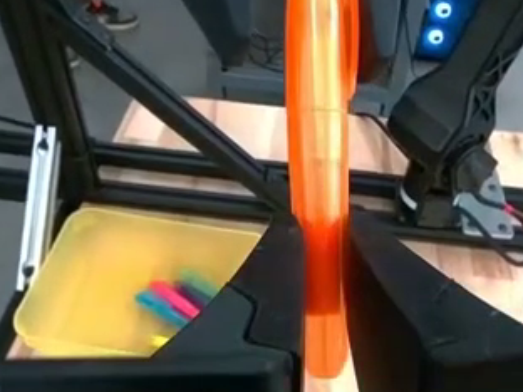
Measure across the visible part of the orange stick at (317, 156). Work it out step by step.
Physical size: about 1.1 cm
Edge pixels: (287, 156), (347, 156)
Size in the image = 347 - 287 = 60 px
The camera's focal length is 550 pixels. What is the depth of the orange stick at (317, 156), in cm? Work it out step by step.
Distance from the camera = focal length * physical size / size in the image = 550 * 1.1 / 60 = 10.1 cm
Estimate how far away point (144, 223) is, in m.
0.499
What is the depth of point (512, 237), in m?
0.537
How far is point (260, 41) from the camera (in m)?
1.872
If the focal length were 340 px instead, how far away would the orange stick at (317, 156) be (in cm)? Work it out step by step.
Distance from the camera = focal length * physical size / size in the image = 340 * 1.1 / 60 = 6.2 cm
